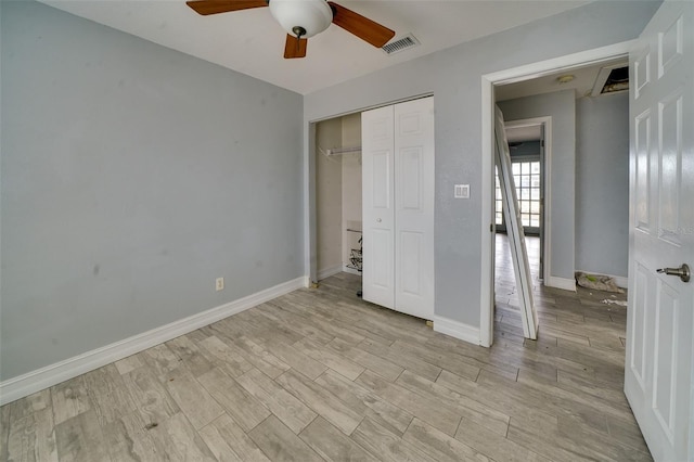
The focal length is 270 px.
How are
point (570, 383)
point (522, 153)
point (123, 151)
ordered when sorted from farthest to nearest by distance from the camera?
point (522, 153) → point (123, 151) → point (570, 383)

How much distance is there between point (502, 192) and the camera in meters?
2.64

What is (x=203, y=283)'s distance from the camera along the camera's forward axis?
2.68m

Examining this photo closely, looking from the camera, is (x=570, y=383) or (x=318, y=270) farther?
(x=318, y=270)

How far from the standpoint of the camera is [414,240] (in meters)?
2.74

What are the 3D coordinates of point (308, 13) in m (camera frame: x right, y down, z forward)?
(-0.21, -1.21, 1.51)

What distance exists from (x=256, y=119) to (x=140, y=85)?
1.06 metres

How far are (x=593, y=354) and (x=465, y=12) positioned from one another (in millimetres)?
2728

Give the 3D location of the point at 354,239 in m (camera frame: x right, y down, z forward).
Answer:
(0.11, 0.13, 4.39)

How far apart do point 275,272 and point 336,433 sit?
215cm

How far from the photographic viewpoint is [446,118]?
2.36 m

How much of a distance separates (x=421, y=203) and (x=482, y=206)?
0.58 m

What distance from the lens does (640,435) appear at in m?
1.41

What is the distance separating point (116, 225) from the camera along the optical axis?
2127 mm

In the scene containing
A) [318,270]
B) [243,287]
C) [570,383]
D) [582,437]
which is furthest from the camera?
[318,270]

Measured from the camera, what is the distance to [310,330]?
101 inches

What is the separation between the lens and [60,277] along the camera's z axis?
6.23 ft

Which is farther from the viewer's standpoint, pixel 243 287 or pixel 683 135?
pixel 243 287

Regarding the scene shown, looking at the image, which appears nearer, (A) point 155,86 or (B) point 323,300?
(A) point 155,86

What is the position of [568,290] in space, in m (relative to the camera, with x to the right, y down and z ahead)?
(2.88, 0.77, 3.52)

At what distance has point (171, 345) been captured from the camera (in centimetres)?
235

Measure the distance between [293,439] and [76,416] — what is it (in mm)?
1319

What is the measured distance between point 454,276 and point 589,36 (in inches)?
74.5
